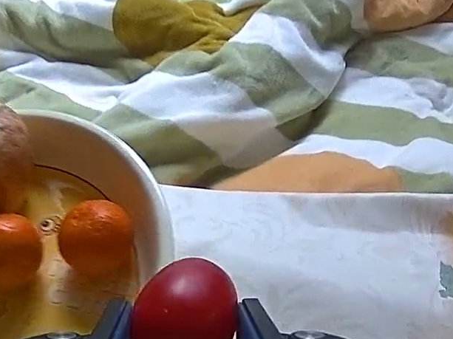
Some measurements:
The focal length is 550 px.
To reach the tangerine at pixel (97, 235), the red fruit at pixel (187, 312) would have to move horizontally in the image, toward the left.
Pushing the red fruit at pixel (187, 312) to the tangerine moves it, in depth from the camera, farther
